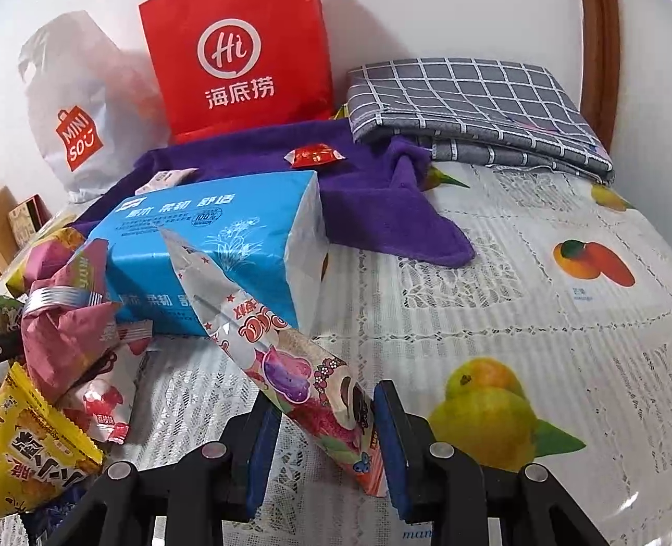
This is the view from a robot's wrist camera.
What's the distance to point (x=287, y=48) from the camera position?
1. 8.4 centimeters
2. 16.2 centimeters
3. 31.5 centimeters
3. 31.5 centimeters
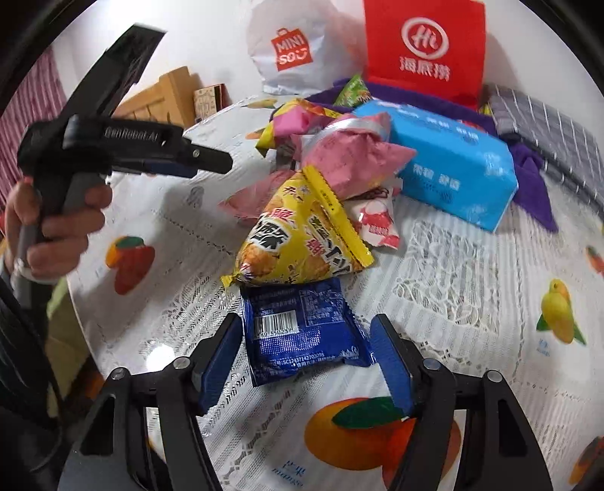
What's the distance to point (x=455, y=225) from the camera position?
1. 9.1 centimeters
2. 16.0 centimeters
2. 16.0 centimeters
